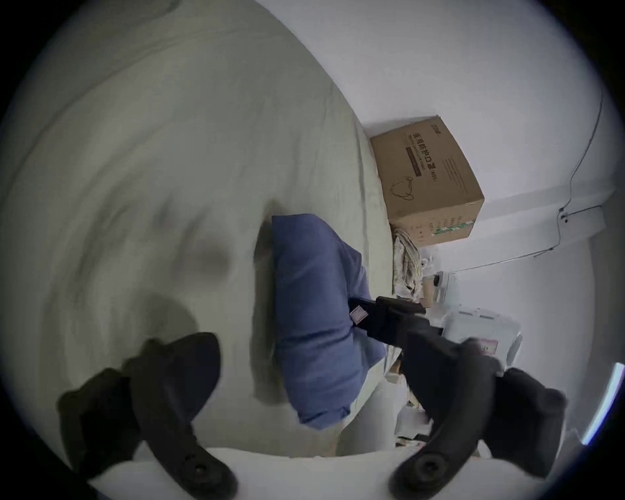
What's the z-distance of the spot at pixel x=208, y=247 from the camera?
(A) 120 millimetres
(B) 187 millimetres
(A) 120 millimetres
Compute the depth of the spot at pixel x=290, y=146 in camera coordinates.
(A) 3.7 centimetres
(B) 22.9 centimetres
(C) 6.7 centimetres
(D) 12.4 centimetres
(B) 22.9 centimetres
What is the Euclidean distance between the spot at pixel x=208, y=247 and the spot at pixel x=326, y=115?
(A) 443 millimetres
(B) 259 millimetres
(A) 443 millimetres
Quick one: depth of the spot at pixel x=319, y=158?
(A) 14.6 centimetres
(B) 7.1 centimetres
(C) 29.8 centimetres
(C) 29.8 centimetres
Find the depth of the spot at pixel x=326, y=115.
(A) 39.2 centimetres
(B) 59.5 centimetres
(A) 39.2 centimetres
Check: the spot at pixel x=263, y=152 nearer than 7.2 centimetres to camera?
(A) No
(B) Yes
(A) No
